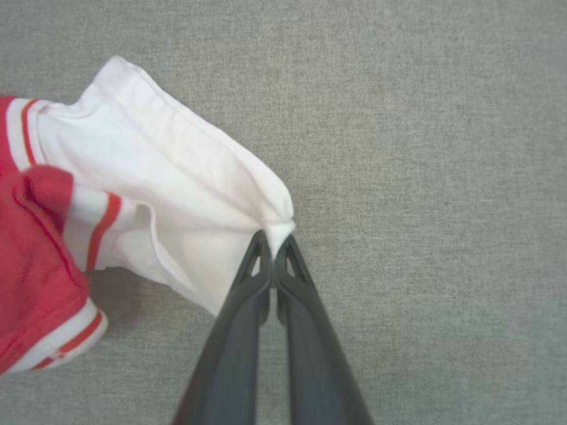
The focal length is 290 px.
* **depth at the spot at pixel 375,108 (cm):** 14.4
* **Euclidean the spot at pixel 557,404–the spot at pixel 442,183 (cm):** 11.5
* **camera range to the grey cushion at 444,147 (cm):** 14.3
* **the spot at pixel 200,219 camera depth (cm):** 12.5
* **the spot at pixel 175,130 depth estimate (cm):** 12.9
